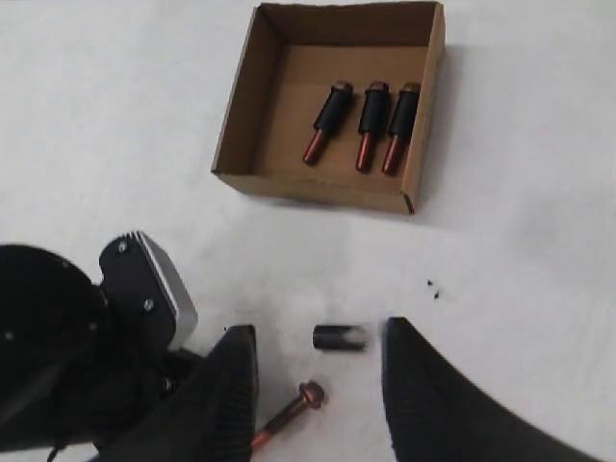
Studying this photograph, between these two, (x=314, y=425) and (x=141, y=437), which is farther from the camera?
(x=314, y=425)

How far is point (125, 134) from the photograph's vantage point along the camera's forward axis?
1.448ft

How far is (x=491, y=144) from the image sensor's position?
34.1cm

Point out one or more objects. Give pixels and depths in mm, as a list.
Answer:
- cardboard box (242, 125): 381 mm

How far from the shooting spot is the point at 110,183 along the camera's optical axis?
431 millimetres

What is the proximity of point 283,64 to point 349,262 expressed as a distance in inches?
7.31

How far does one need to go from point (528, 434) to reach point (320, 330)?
26.5cm

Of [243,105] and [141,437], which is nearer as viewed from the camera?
[141,437]

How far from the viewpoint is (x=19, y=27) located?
523 mm

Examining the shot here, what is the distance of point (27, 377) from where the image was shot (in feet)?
0.608

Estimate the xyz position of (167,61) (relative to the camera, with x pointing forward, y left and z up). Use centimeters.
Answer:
(45.1, 13.6, 14.2)

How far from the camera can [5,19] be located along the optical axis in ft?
1.750

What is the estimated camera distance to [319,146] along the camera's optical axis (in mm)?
374

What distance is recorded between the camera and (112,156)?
0.439 meters

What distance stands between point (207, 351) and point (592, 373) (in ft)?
0.855

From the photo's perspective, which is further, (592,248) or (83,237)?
(83,237)

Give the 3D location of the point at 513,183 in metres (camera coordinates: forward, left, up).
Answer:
(0.330, -0.140, 0.019)

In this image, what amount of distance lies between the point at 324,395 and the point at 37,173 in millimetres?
343
